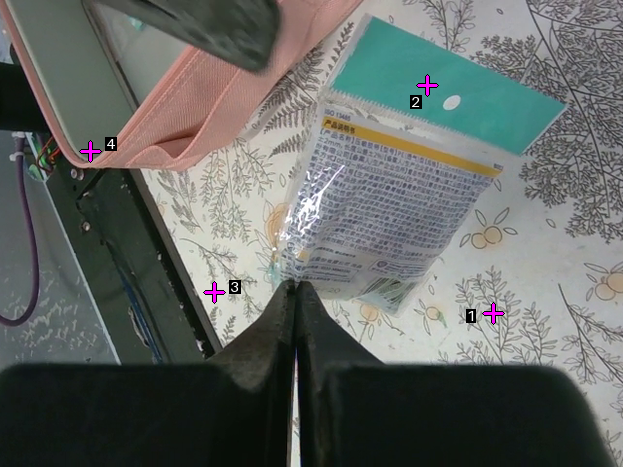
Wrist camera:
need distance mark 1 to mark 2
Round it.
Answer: 17 centimeters.
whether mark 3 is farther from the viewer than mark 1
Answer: Yep.
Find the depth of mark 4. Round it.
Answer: 30 centimeters.
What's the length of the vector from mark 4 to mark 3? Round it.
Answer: 14 centimeters.
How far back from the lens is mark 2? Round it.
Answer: 11 centimeters.
